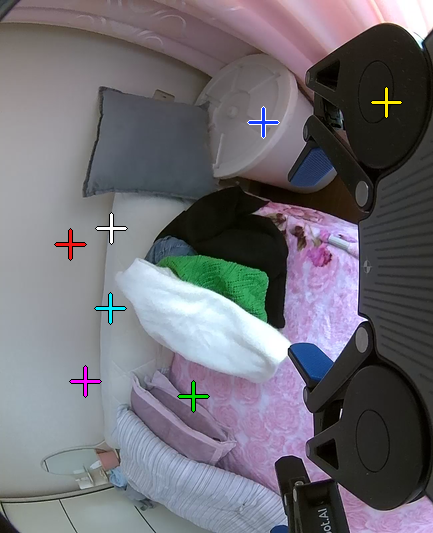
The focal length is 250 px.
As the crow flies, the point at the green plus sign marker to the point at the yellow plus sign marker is 107.6 cm.
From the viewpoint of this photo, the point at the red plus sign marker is 78.4 cm away.
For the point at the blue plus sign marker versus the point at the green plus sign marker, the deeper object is the point at the green plus sign marker.
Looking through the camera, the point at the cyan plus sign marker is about 83.6 cm away.
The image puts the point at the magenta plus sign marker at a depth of 99.4 cm.
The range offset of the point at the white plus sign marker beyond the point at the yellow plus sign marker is 73.6 cm.
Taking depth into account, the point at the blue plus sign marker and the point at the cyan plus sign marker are 82.3 cm apart.
